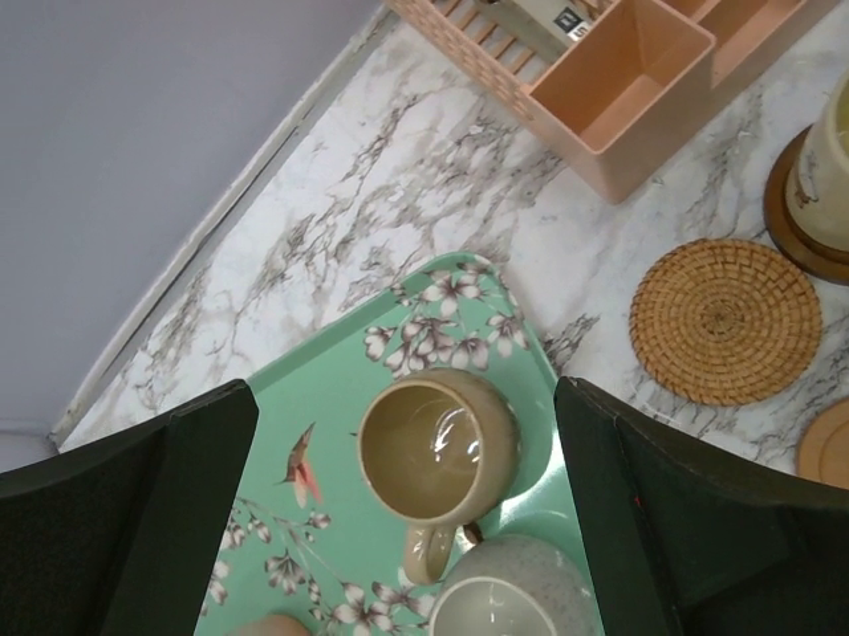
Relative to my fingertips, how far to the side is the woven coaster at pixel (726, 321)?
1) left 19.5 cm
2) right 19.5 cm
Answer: 2) right 19.5 cm
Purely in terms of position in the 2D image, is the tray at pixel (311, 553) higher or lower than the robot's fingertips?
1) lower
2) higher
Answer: 1) lower
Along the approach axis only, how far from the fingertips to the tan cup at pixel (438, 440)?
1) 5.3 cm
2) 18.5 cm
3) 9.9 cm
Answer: 3) 9.9 cm
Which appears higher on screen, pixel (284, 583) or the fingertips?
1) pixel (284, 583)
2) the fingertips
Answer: 2) the fingertips
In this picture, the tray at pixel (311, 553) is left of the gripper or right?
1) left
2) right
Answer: 1) left
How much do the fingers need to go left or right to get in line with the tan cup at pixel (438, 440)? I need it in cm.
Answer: right 1.5 cm
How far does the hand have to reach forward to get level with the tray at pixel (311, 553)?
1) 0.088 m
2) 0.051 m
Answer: 2) 0.051 m
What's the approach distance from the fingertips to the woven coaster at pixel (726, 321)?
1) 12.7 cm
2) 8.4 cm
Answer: 1) 12.7 cm
